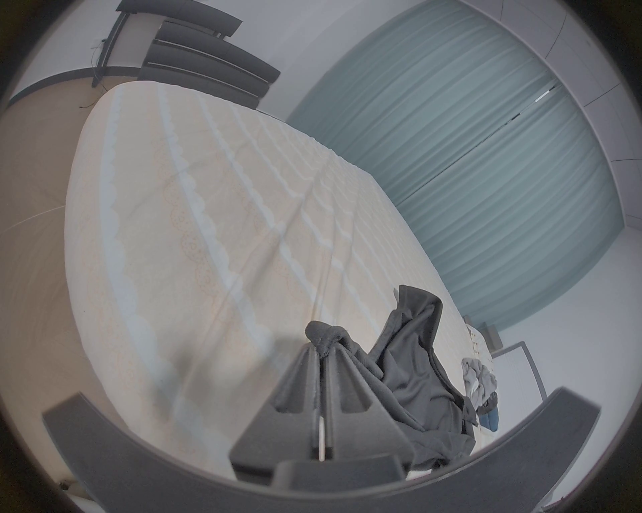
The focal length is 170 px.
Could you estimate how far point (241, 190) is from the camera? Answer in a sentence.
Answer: It's about 185 millimeters away.
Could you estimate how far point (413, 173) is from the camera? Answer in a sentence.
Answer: It's about 1317 millimeters away.
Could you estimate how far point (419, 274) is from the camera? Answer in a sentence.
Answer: It's about 599 millimeters away.
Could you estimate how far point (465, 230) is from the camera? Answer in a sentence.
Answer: It's about 1215 millimeters away.
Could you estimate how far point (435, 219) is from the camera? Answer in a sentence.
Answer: It's about 1330 millimeters away.
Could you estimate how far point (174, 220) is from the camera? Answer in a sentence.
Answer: It's about 113 millimeters away.
